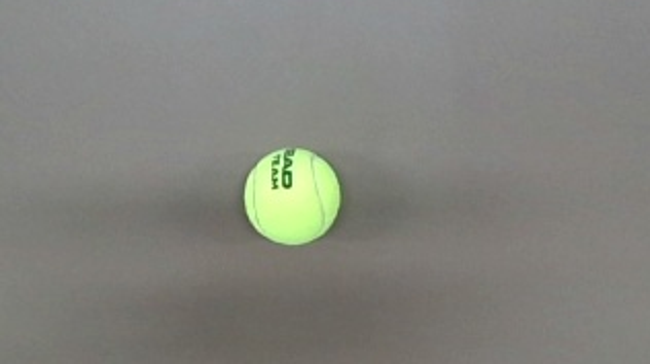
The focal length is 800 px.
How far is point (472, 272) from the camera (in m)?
0.595
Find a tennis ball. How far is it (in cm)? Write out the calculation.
Pixel: (289, 198)
Edge pixels: (243, 197), (342, 197)
Apparent span = 342 - 243 = 99 px
True span: about 6.5 cm
Depth = focal length * true span / apparent span = 800 * 6.5 / 99 = 52.5 cm
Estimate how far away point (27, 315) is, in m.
0.591
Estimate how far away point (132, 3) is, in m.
0.556
